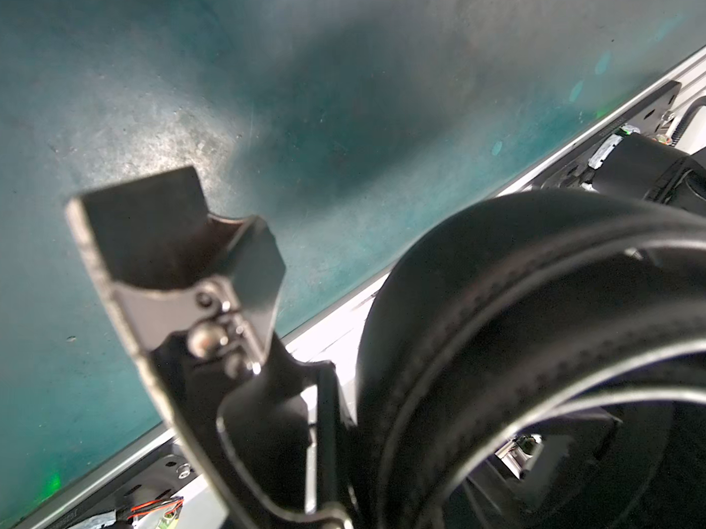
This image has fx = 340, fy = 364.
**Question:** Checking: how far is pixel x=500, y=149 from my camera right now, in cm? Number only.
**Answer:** 28.2

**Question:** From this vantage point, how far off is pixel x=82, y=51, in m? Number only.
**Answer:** 0.112

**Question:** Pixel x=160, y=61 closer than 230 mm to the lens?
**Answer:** yes

